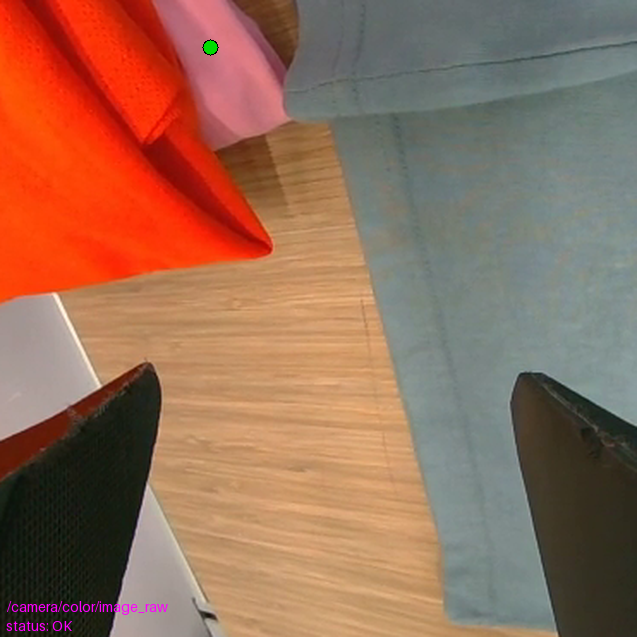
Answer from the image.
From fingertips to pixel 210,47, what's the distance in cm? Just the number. 11
